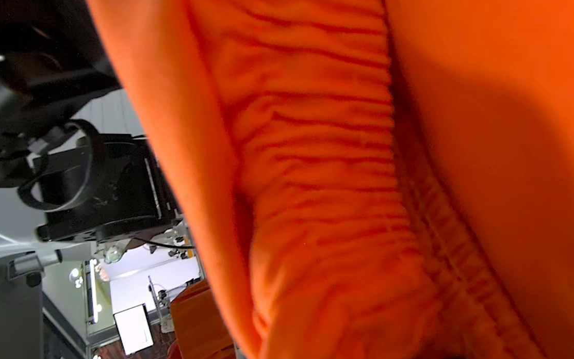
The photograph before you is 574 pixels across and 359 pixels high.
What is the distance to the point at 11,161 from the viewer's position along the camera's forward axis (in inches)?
8.36

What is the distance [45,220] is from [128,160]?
70mm

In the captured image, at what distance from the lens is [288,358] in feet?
0.213

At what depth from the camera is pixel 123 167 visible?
0.339m

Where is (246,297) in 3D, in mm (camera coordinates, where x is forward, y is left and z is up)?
(74, 7, -22)

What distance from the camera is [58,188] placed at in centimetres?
30.9

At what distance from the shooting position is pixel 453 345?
0.258 ft

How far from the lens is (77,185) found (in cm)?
30.8

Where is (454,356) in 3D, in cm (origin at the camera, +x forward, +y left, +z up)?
(7.8, -4.1, -4.1)

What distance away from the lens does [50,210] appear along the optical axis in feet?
0.983

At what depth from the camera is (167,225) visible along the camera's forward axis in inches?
14.23

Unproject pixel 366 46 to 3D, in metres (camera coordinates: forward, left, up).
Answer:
(0.078, -0.019, 0.028)

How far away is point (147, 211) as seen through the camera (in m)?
0.349
